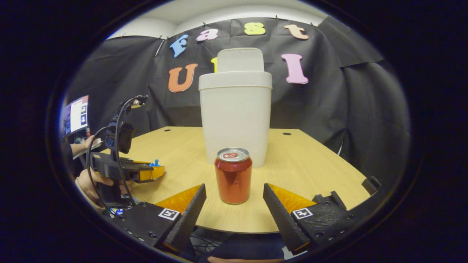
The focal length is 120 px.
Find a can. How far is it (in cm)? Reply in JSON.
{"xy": [233, 175], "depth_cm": 16.5}
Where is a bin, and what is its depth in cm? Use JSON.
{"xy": [236, 120], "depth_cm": 29.3}
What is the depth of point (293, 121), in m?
0.750
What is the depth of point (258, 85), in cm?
25.2
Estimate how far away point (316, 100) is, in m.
0.647
